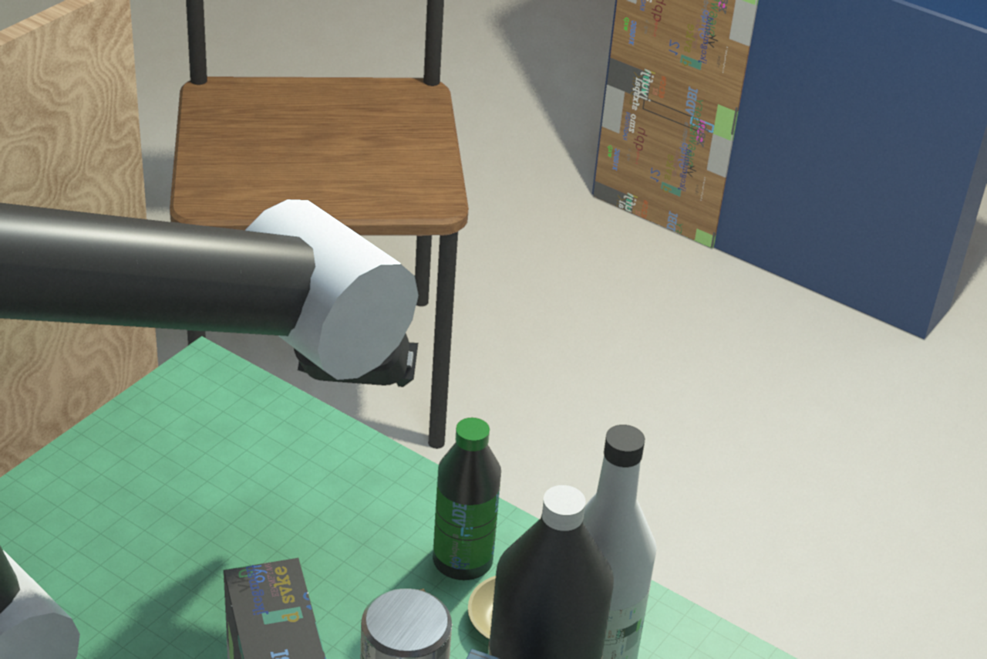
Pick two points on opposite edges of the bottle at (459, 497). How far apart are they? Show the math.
Physical size ≈ 5.5 cm
Edges: (436, 496), (498, 501)
Size in pixels = √((498 − 436)² + (501 − 496)²) = 62 px
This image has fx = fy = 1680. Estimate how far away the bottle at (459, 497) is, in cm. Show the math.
Depth = focal length × physical size / size in pixels = 1680 × 5.5 / 62 = 149.0 cm
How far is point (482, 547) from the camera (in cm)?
153.1
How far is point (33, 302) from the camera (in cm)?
110.9
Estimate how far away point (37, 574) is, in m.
1.523
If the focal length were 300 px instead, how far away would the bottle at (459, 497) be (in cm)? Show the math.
Depth = focal length × physical size / size in pixels = 300 × 5.5 / 62 = 26.6 cm
